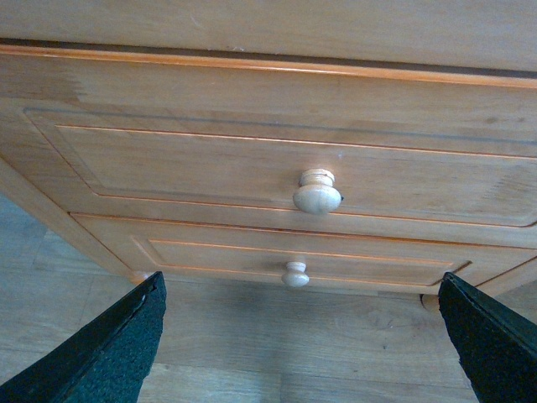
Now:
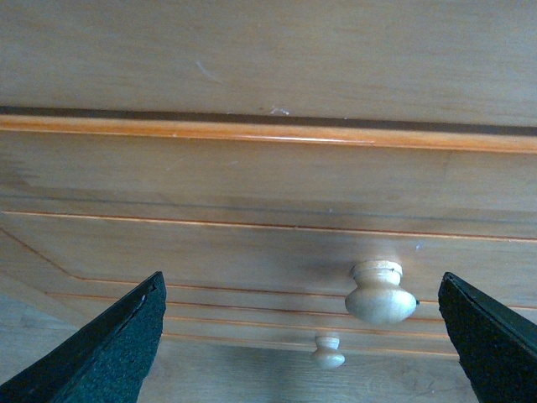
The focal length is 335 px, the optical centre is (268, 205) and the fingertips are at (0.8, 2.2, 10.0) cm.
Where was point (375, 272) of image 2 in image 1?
[314, 176]
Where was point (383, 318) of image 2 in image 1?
[316, 206]
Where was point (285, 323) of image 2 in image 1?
[262, 244]
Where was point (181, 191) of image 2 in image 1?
[180, 106]
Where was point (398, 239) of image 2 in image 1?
[325, 148]
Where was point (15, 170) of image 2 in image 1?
[72, 89]
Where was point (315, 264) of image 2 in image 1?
[274, 173]
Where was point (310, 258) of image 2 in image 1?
[269, 167]
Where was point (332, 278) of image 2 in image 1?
[288, 188]
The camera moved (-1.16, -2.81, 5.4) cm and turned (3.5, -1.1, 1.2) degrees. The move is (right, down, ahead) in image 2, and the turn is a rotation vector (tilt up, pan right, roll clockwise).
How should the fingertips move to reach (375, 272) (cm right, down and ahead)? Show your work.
Match in image 1: (314, 176)
Lens distortion: small
With the camera's turn undone = (314, 176) rotated by (-3.5, 1.1, -1.2) degrees = (320, 195)
Shift in y = 195 − 272 = -77 px
Pixels from centre = 195 − 205 = -10 px
Depth = (focal length × move down − pixels from centre × move ahead) / shift = (335 × (-2.81) − (-10) × 5.4) / (-77) = (-941.35 − (-54)) / (-77) = -887.35 / (-77) = 11.5 cm
Right of the camera = (x − centre x) × depth / focal length = (375 − 268) × 11.5 / 335 = 3.7 cm
Down from the camera = (y − centre y) × depth / focal length = (272 − 205) × 11.5 / 335 = 2.3 cm
Offset = (right, down, depth) − fingertips = (3.7, 2.3, 11.5) − (0.8, 2.2, 10.0) = (2.9, 0.1, 1.5) cm
Would the fingertips close on that exact spot? maybe
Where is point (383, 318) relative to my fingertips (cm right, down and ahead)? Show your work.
Match in image 1: (316, 206)
Lens distortion: small
With the camera's turn undone = (316, 206) rotated by (-3.5, 1.1, -1.2) degrees = (323, 225)
Shift in y = 225 − 318 = -93 px
Pixels from centre = 225 − 205 = 20 px
Depth = (focal length × move down − pixels from centre × move ahead) / shift = (335 × (-2.81) − 20 × 5.4) / (-93) = (-941.35 − 108) / (-93) = -1049.35 / (-93) = 11.3 cm
Right of the camera = (x − centre x) × depth / focal length = (383 − 268) × 11.3 / 335 = 3.9 cm
Down from the camera = (y − centre y) × depth / focal length = (318 − 205) × 11.3 / 335 = 3.8 cm
Offset = (right, down, depth) − fingertips = (3.9, 3.8, 11.3) − (0.8, 2.2, 10.0) = (3.1, 1.6, 1.3) cm
Would the fingertips close on that exact spot? no
